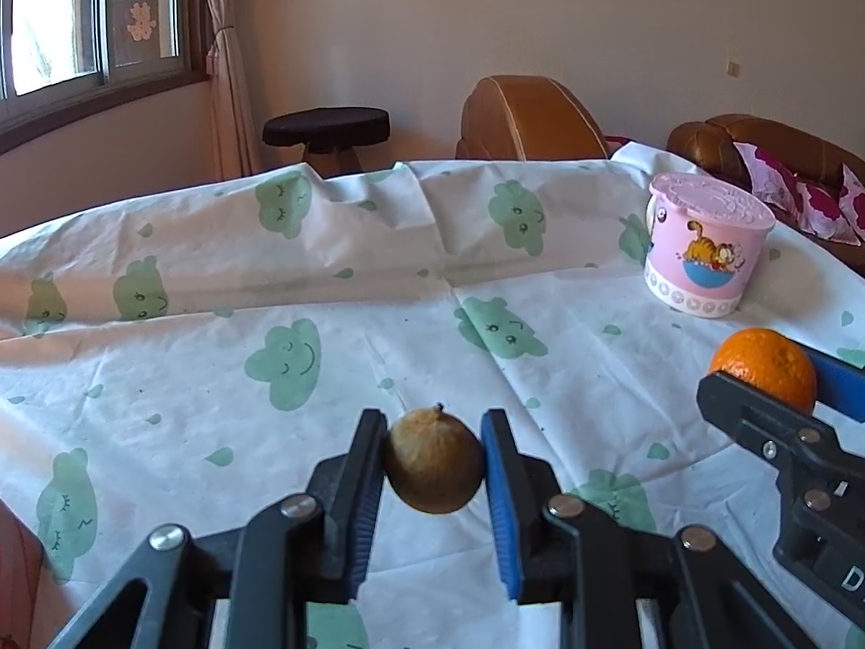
Within the frame, could more equal-width items be lined up side by side to the right of the white cloth at (301, 338) than to its left?

yes

If the picture were gradually cropped from its left side, which of the orange at (764, 365) or the small brown round fruit at (433, 471) would survive longer?

the orange

If the small brown round fruit at (433, 471) tows the orange at (764, 365) behind it, which way is the pair heading in the image, right or left?

left

The white cloth at (301, 338) would fall on which page of a book spread, right or left, if the image is printed mirrored?

right

With y measured upward from the image's bottom edge, is the y of the small brown round fruit at (433, 471) greater than the y of the orange at (764, 365)?

no

